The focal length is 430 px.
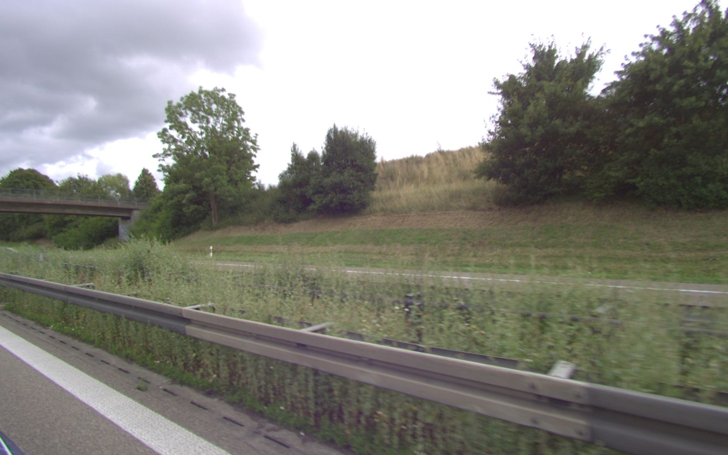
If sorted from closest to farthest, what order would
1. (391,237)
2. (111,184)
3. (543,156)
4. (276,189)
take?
(543,156)
(391,237)
(276,189)
(111,184)

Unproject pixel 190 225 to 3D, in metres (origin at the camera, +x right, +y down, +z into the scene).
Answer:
(-17.17, -0.20, 42.16)

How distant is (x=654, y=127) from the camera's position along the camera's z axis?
16733 mm

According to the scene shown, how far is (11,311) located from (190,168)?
27.6 meters

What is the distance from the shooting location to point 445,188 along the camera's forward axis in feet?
90.0

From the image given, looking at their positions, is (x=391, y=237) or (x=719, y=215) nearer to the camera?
(x=719, y=215)

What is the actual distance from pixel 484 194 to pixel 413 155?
1365 centimetres

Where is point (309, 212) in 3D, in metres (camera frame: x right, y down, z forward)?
(-4.18, -1.09, 32.76)

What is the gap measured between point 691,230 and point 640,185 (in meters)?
3.78

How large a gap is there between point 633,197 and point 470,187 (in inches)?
344

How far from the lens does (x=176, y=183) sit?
42706 millimetres

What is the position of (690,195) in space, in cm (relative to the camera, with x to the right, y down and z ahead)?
(1244, -117, 1692)

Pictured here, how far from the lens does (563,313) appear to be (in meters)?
4.09

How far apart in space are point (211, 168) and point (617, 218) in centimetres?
3058

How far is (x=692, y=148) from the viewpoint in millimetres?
16612

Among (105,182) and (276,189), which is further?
(105,182)

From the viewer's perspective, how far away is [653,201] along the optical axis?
17832mm

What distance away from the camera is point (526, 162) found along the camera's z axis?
2384cm

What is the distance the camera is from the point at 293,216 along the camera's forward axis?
32.5 m

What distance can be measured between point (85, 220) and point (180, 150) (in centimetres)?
4836

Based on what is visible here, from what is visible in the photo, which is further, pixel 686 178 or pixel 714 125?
pixel 686 178

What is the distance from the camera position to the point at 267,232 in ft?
109

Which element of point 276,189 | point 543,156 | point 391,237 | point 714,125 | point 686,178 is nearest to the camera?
point 714,125
